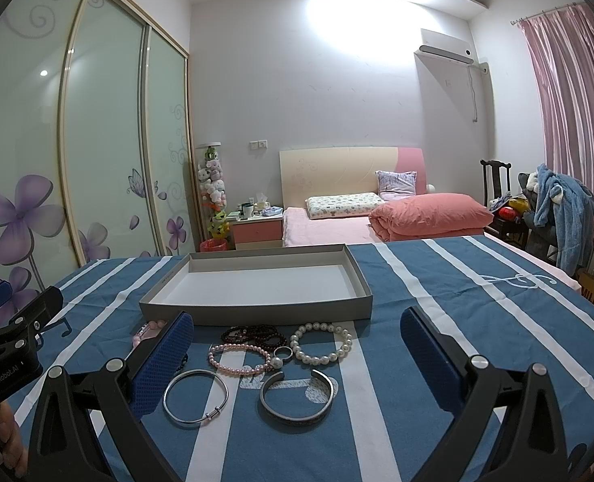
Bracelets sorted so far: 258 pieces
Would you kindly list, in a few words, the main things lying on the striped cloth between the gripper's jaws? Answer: Shallow tray, beaded bracelets, metal bangles
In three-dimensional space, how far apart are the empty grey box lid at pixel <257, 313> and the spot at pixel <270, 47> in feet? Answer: roughly 8.6 ft
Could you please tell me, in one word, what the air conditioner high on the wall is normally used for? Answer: Cooling
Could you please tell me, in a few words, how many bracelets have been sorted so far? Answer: 258 pieces
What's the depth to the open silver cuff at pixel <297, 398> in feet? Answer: roughly 0.6 ft
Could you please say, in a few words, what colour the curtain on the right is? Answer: Pink
